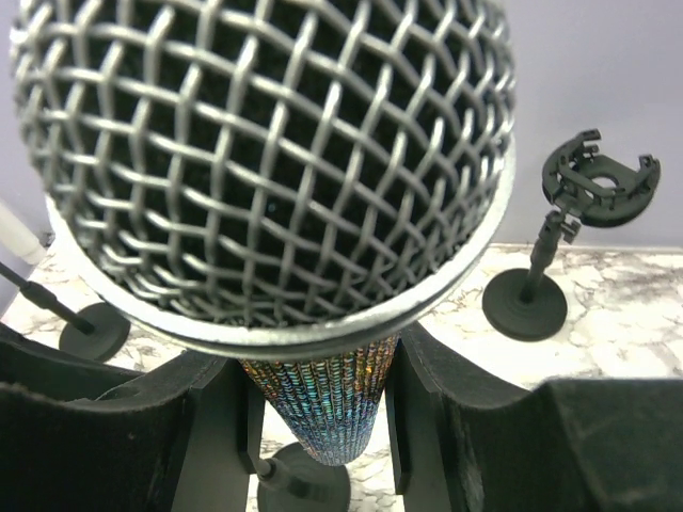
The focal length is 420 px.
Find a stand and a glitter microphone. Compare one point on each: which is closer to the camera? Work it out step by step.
Stand: pixel (523, 301), depth ≈ 56.9 cm
Glitter microphone: pixel (275, 175), depth ≈ 4.9 cm
Compare the depths: 4.9 < 56.9
Answer: glitter microphone
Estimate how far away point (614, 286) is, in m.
0.580
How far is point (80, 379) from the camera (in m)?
0.227
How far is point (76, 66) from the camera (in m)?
0.045
